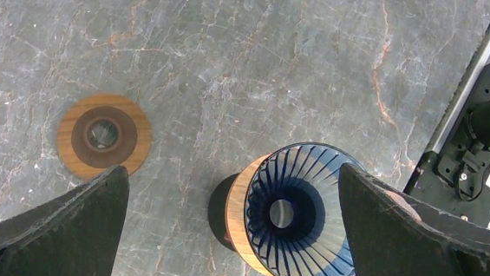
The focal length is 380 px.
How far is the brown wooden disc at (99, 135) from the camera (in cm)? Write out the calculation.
Actual size ≈ 9.9 cm
Opposite edges: (57, 141), (150, 128)
Size in the image = √((150 − 57)² + (141 − 128)²) = 94 px
Distance = focal length × actual size ÷ size in the image = 380 × 9.9 ÷ 94 = 40.0 cm
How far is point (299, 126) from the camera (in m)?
0.471
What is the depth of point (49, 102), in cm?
42.0
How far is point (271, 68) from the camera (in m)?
0.482
